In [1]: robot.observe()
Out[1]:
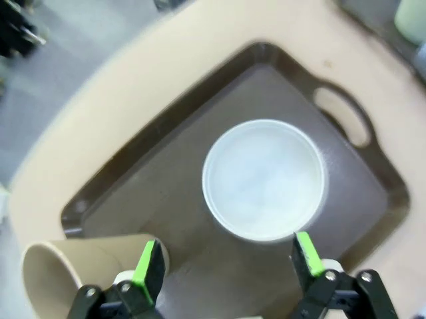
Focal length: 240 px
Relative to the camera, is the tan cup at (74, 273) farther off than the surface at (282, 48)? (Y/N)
N
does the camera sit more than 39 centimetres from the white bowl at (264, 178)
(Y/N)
N
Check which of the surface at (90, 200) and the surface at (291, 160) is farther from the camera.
the surface at (90, 200)
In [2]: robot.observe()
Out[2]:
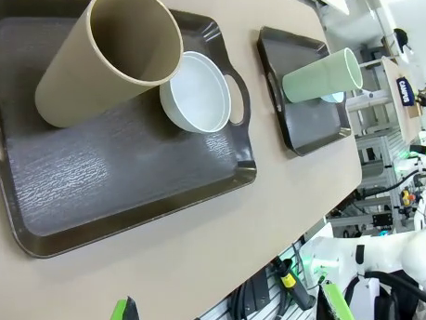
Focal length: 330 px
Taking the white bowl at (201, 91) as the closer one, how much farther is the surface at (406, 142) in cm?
164.7 centimetres
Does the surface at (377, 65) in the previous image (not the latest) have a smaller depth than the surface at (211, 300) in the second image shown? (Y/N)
Y
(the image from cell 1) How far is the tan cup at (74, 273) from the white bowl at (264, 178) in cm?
20.3 centimetres
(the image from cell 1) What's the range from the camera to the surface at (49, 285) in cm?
16.6 centimetres
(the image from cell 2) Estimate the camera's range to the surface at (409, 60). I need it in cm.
339.1 centimetres
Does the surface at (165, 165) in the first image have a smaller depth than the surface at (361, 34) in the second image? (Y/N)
Y
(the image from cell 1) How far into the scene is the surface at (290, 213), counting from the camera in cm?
23.6 centimetres
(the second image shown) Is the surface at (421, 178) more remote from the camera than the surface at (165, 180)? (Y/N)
Y
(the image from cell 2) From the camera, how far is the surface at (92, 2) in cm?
20.6 centimetres
